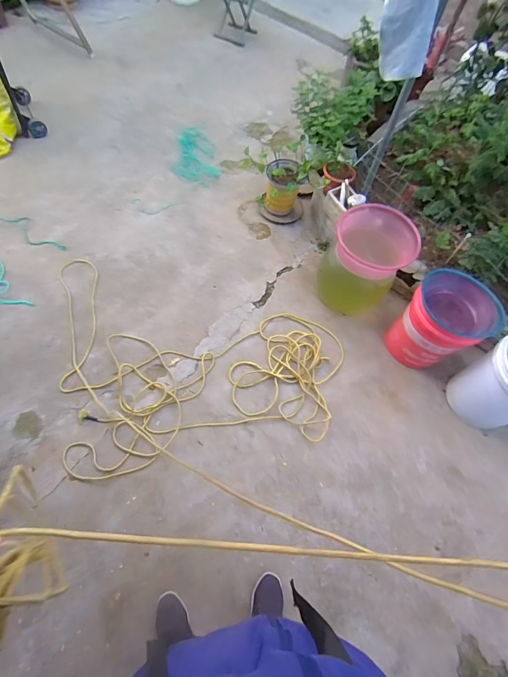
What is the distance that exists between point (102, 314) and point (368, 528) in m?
1.444

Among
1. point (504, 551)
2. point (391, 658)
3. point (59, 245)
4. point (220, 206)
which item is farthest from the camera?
point (220, 206)

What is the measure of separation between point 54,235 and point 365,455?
6.081 ft

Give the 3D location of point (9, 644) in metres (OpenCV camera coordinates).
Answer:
(-0.776, 0.970, 1.019)

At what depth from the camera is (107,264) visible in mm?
1748

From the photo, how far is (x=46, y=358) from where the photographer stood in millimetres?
1484

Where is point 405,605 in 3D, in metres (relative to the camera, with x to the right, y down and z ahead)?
(0.516, 0.921, 1.200)

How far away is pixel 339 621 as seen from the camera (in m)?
1.183

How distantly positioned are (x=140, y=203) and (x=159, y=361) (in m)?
1.022

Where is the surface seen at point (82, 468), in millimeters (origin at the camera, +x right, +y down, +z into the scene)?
(-657, 498, 1277)

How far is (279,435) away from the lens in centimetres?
144.8

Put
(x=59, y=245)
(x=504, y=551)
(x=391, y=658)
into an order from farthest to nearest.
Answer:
(x=59, y=245) → (x=504, y=551) → (x=391, y=658)

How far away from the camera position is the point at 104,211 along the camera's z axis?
1.900 metres

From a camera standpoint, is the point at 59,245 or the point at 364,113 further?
the point at 364,113

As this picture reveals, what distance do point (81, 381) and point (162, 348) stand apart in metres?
0.368

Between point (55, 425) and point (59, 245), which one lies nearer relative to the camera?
point (55, 425)

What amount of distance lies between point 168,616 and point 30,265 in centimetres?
164.0

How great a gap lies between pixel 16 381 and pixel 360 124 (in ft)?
7.360

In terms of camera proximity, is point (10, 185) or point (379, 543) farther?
point (10, 185)

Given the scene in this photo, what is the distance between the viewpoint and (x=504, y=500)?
146.1 cm

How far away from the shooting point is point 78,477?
1.262m

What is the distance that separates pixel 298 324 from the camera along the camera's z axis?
168.1 cm

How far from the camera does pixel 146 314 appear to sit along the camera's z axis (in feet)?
5.443
